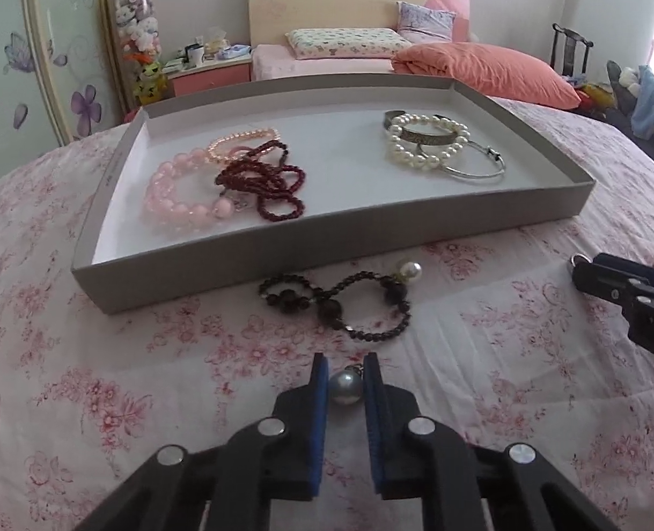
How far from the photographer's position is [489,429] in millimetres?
108

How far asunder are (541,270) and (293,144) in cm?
19.5

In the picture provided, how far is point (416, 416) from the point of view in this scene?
0.081 meters

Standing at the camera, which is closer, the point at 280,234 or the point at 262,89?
the point at 280,234

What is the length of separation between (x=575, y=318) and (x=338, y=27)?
7.138 feet

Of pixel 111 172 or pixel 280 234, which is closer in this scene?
pixel 280 234

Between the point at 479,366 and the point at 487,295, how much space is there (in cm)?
4.1

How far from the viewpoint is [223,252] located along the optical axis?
13.5 cm

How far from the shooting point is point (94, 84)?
1.259 metres

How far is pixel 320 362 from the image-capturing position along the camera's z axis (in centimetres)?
11.4

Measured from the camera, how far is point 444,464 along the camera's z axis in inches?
2.32

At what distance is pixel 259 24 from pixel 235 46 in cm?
20.0

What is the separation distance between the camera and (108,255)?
6.10 inches

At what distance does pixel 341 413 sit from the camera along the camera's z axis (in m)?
0.116

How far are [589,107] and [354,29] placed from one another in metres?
1.624

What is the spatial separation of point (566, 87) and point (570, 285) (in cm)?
140.7

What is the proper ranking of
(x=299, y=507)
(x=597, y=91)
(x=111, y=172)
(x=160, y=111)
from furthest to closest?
1. (x=597, y=91)
2. (x=160, y=111)
3. (x=111, y=172)
4. (x=299, y=507)

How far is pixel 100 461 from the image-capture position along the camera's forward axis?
0.094m

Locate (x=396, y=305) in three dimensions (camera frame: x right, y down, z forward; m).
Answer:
(0.032, 0.018, 0.149)

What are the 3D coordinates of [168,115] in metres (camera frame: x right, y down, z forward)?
(-0.147, -0.140, 0.257)

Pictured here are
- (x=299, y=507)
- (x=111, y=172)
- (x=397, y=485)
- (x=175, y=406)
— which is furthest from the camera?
(x=111, y=172)

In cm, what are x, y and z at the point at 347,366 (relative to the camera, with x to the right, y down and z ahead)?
(0.8, 4.0, 12.8)

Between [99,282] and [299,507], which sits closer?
[299,507]
